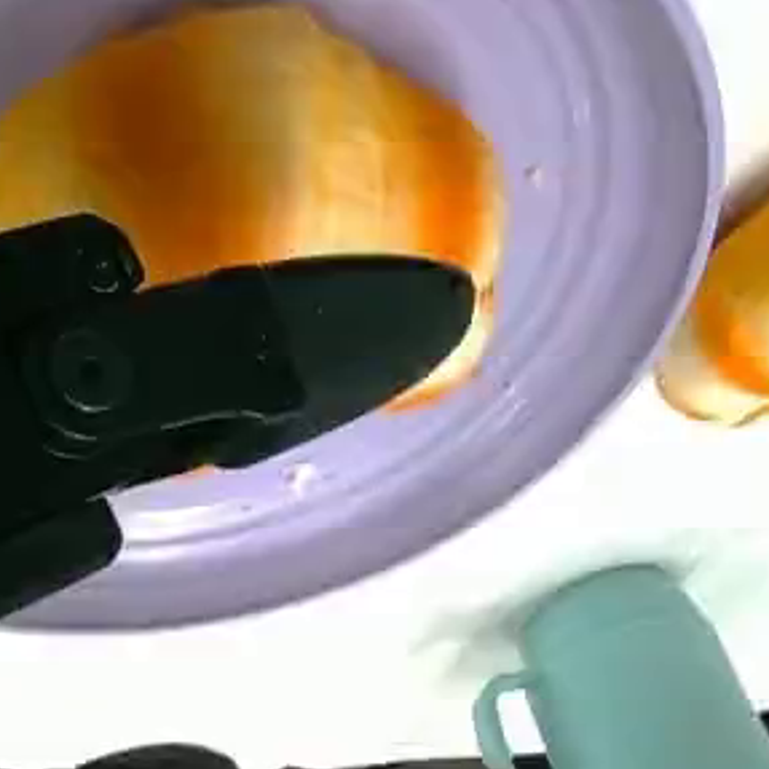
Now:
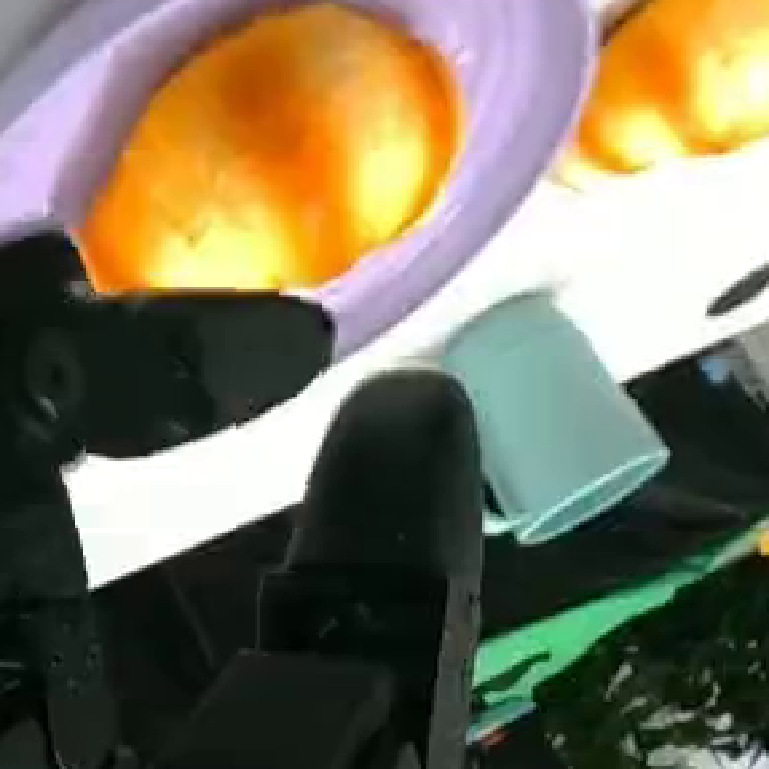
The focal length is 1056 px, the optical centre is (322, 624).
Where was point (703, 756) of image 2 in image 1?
out of view
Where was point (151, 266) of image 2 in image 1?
out of view
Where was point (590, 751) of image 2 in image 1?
out of view
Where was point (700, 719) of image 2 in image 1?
out of view
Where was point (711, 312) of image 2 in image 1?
out of view
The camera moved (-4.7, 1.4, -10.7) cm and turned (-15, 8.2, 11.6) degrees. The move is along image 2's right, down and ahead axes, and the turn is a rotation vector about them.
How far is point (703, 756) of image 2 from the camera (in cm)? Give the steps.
Same point in image 1: out of view, so can't triangulate
Estimated depth ≈ 430.8 cm
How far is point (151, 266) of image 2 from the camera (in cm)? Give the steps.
Same point in image 1: out of view, so can't triangulate
Estimated depth ≈ 24.8 cm
